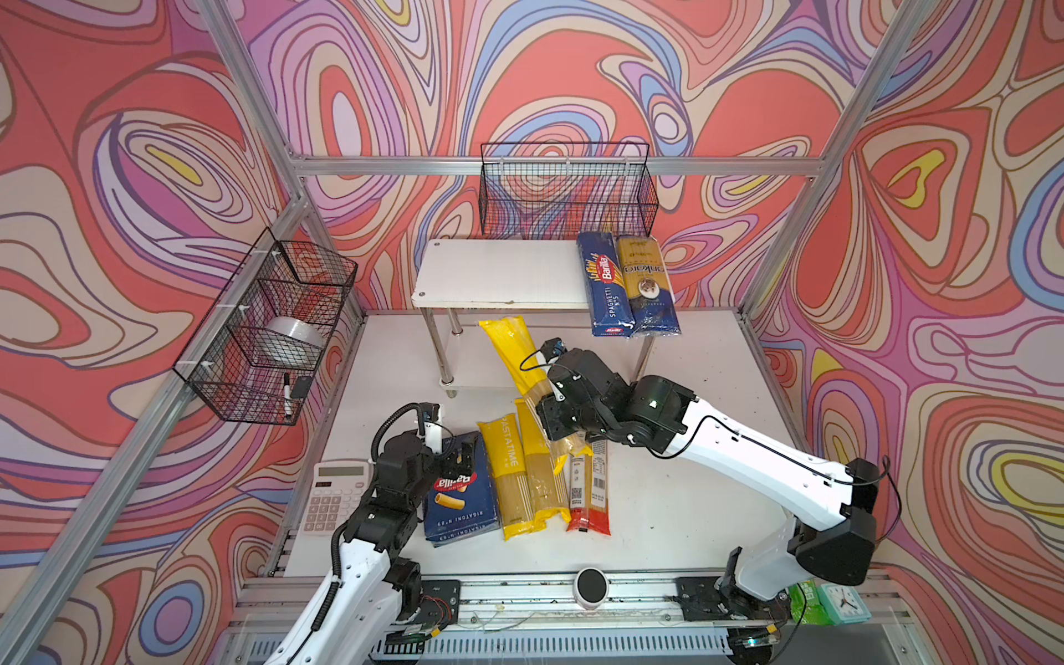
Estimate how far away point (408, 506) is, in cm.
61.2
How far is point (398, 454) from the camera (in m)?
0.602
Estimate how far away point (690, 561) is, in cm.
83.3
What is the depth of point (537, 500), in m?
0.839
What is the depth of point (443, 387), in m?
0.990
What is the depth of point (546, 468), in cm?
89.1
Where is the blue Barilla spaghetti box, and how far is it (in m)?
(611, 316), 0.689 m
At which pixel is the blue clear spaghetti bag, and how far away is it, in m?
(656, 313), 0.707 m
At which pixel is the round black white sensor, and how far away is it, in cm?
(591, 587), 72.2 cm
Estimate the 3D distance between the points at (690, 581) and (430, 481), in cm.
52.2
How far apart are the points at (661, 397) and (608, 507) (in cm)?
46.9
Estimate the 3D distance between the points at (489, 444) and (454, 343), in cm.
30.9
